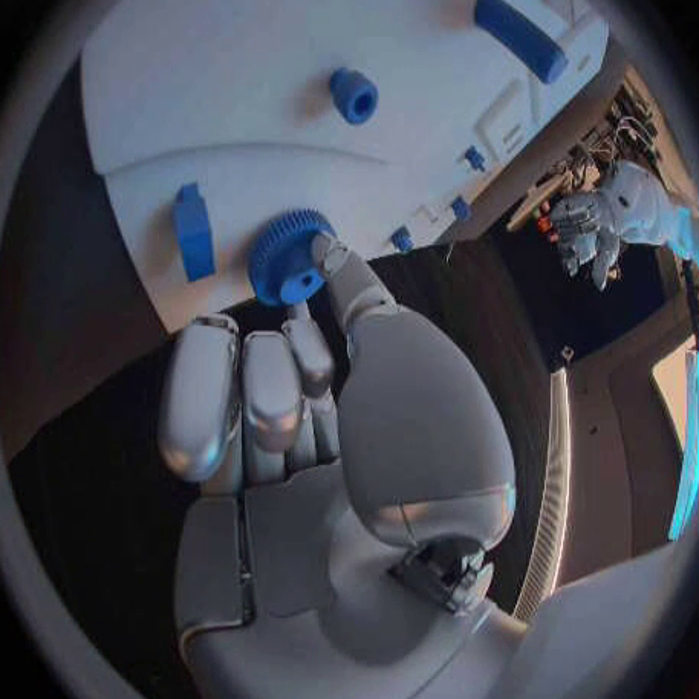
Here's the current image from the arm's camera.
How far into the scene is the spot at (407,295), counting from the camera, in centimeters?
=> 77.3 cm
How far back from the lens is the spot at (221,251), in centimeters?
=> 9.9 cm
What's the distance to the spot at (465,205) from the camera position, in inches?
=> 8.7 in
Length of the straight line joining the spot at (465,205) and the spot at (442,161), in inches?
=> 4.4 in
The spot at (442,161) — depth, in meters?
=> 0.138 m
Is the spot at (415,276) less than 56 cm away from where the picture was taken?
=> no
